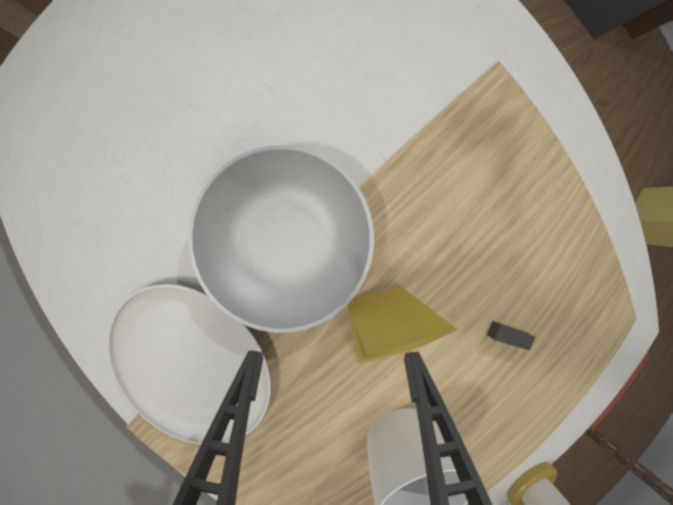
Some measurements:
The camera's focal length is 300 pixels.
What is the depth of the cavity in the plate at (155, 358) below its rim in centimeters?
1.2 cm
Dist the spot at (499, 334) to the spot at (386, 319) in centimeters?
14.6 cm
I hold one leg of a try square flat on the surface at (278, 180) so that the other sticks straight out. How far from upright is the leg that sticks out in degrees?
33°
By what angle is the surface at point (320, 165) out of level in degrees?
64°
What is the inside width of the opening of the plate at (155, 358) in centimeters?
16.8 cm
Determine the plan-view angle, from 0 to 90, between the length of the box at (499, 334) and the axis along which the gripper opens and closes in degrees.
20°
